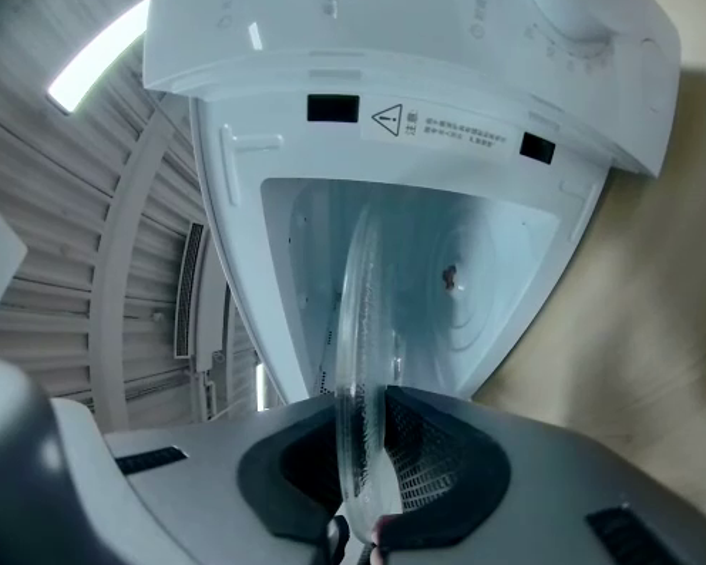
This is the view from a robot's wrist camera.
Estimate, in the real 3D scene, the distance from the point at [313, 319] to the point at [436, 403].
Answer: 27.3 cm
Need depth of the point at [453, 242] from the camera.
Answer: 27.1 cm
In this photo, does the point at [436, 403] lie less than 5 cm from the point the shot was taken from? Return a boolean.
Answer: false
Camera distance of the point at [474, 259]?
Answer: 22.5 cm
Is it the point at [192, 238] or the point at [313, 319] that's closer to the camera?
Answer: the point at [313, 319]
I'm wondering how far the point at [474, 259] is from the point at [453, 242].
Answer: 5.5 cm
Distance from camera: which is greater, the point at [454, 350] or the point at [221, 363]?
Answer: the point at [221, 363]
